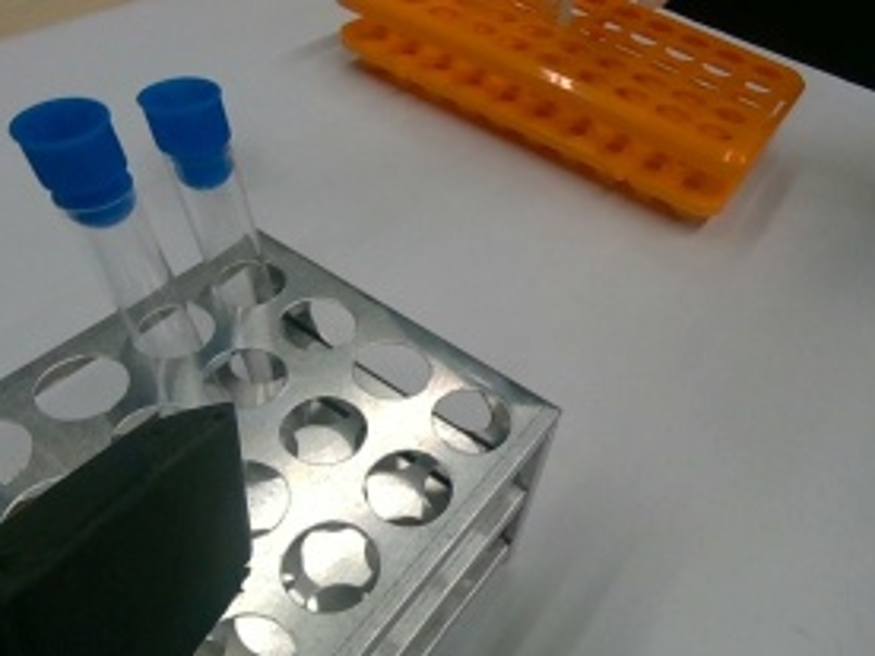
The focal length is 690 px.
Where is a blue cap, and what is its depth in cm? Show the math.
Location: (182, 102)
Endpoints: (161, 145), (225, 118)
Apparent size = sqrt((225 - 161)^2 + (145 - 118)^2) = 69 px
True size: about 1.4 cm
Depth = focal length * true size / apparent size = 690 * 1.4 / 69 = 14.0 cm
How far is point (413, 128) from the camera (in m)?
0.370
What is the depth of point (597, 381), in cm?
27.5
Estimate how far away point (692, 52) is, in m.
0.379
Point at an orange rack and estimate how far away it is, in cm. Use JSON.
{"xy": [632, 93], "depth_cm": 34.0}
